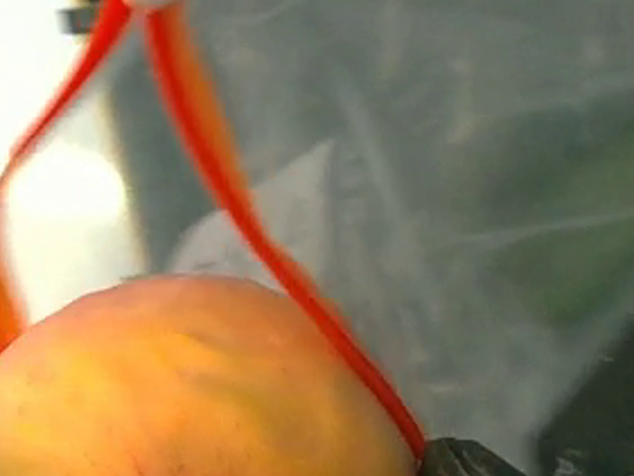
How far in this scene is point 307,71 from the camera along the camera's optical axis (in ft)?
1.532

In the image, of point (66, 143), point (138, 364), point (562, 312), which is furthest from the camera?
point (66, 143)

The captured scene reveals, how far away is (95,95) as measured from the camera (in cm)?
53.1

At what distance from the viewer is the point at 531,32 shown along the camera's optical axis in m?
0.392

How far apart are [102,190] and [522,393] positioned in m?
0.251

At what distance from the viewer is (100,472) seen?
119 mm

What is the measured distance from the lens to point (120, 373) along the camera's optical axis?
127 mm

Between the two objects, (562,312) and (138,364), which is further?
(562,312)

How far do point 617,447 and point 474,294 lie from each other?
3.41 inches

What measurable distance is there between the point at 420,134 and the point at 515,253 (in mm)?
67

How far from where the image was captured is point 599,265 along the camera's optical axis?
0.391 metres

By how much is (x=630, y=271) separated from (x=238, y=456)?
11.54 inches

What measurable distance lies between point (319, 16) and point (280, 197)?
0.295 feet

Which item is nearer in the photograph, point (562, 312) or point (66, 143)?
point (562, 312)

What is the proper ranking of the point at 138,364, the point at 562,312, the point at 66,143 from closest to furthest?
the point at 138,364 < the point at 562,312 < the point at 66,143

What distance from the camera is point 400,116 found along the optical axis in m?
0.438

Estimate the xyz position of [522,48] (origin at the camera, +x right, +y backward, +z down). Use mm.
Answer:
(78, -396, -72)

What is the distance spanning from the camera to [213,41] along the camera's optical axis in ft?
1.656

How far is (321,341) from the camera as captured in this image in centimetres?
14.0

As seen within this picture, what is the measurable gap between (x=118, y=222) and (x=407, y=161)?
17.7 cm

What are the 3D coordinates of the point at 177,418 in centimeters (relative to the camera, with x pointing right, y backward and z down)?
(-1.8, -12.2, 2.3)

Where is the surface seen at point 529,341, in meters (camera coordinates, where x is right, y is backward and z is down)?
(0.088, -0.417, 0.044)

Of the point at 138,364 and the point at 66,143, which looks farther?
the point at 66,143
